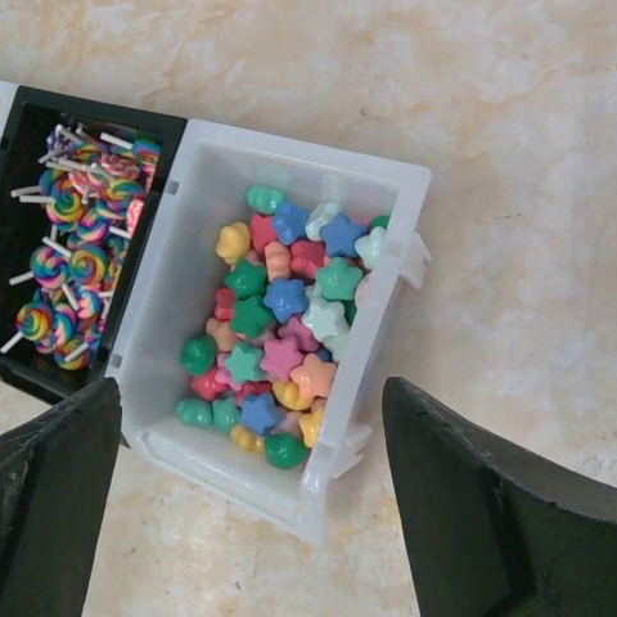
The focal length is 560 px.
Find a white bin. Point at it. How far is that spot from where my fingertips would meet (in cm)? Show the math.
Where the fingertips would meet: at (251, 389), depth ≈ 14.9 cm
White bin: at (230, 160), depth ≈ 28.1 cm
Forward = object depth − fingertip depth = 28.1 − 14.9 = 13.2 cm
Right of the fingertips ≈ -1.4 cm
Down from the fingertips ≈ -9.7 cm
Straight-line distance = √(forward² + right² + down²) = √(13.2² + (-1.4)² + (-9.7)²) = 16.4 cm
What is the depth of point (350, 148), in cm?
32.1
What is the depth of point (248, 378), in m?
0.30
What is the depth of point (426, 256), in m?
0.27
